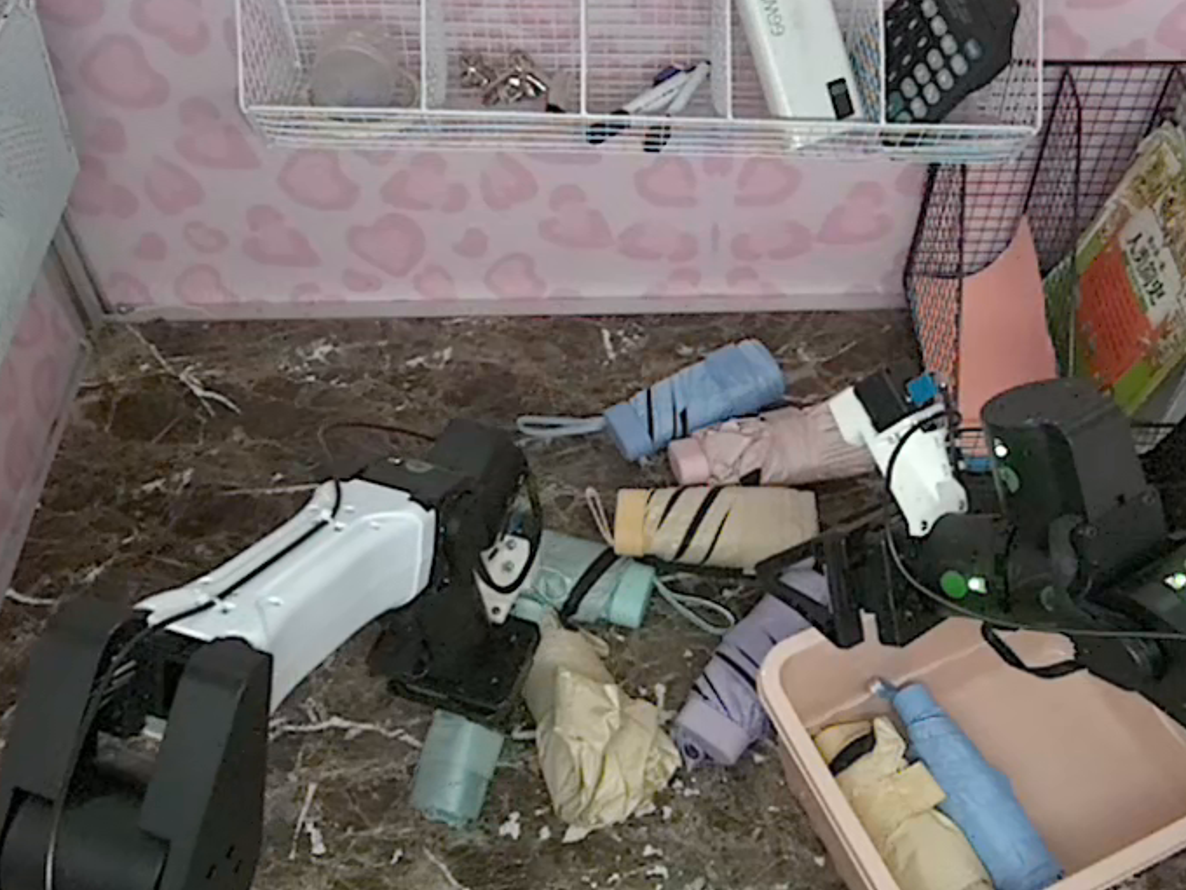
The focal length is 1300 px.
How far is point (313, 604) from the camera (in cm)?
57.3
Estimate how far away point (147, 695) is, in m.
0.543
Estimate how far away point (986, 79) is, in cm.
91.5
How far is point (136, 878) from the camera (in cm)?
49.5
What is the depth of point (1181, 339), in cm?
99.2
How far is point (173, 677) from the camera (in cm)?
53.6
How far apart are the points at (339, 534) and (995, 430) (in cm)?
32.4
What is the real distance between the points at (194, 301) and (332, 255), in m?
0.152
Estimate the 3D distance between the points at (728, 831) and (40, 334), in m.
0.775
